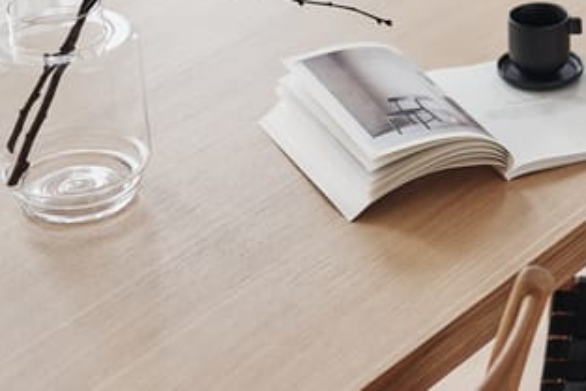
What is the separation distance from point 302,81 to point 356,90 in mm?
74

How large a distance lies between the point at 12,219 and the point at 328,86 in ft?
1.25

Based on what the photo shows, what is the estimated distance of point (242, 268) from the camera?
1.68 metres

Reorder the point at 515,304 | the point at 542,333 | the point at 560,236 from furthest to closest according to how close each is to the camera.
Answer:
the point at 542,333 → the point at 560,236 → the point at 515,304

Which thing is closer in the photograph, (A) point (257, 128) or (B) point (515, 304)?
(B) point (515, 304)

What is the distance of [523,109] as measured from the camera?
6.25 ft

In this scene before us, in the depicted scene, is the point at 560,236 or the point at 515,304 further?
the point at 560,236

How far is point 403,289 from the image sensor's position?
5.36 ft

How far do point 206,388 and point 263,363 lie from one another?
0.06m

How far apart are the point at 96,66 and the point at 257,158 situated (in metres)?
0.22

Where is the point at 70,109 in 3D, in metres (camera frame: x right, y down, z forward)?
(-0.24, -0.09, 1.79)

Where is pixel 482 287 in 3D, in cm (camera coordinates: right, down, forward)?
(19, 9, 163)

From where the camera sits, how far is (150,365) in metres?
1.55

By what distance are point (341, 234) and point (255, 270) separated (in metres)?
0.11

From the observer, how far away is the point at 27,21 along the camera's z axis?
1.82 m

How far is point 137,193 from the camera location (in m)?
1.83

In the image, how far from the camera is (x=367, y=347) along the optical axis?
1.56 metres

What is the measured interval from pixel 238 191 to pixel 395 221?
0.61 feet

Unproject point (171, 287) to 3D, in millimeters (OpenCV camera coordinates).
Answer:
(-121, 91, 1666)

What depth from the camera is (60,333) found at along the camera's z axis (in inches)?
63.2

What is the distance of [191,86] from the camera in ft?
6.68

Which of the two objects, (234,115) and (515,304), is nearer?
(515,304)

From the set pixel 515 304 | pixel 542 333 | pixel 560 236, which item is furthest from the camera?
pixel 542 333
